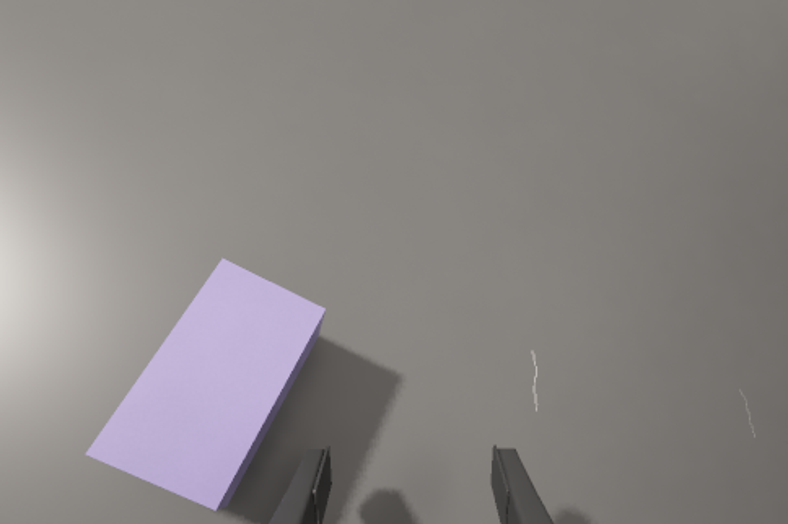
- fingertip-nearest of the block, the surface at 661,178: block
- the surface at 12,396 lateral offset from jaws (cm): 11.5 to the left
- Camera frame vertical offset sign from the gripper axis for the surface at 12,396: up
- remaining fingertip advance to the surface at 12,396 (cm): 0.8
